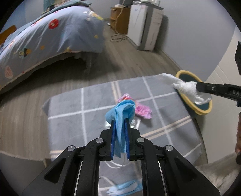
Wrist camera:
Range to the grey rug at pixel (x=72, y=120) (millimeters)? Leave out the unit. 258
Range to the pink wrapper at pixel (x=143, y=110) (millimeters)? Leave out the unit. 279
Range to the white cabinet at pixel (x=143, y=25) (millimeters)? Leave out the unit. 709
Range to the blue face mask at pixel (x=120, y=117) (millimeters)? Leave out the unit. 106
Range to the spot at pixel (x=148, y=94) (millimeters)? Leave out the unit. 334
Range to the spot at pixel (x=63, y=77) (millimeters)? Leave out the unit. 657
